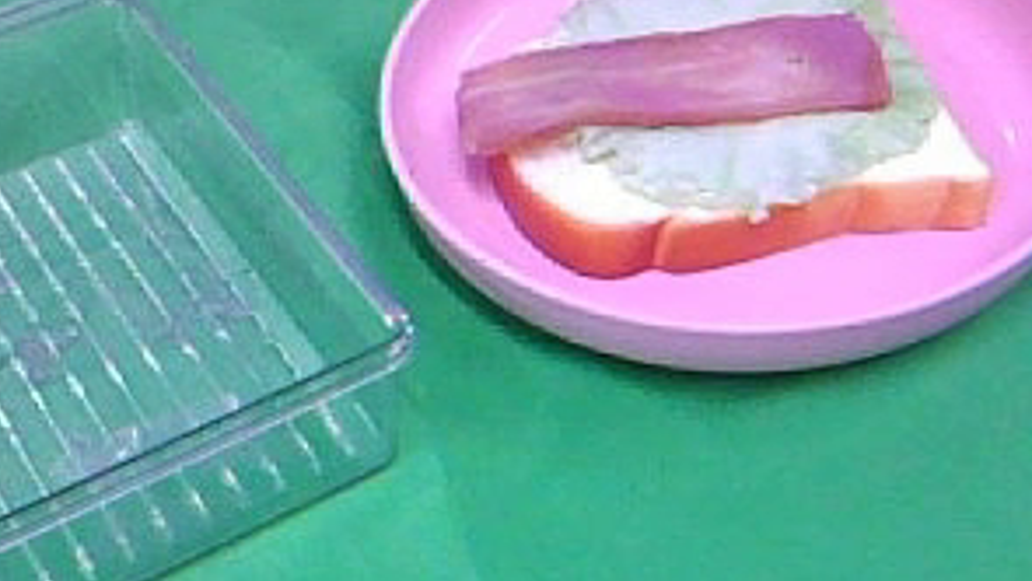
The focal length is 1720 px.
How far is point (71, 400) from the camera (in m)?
0.484
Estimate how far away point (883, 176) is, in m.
0.493
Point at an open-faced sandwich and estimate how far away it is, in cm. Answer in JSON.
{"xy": [725, 110], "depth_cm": 50.6}
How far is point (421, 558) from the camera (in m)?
0.442
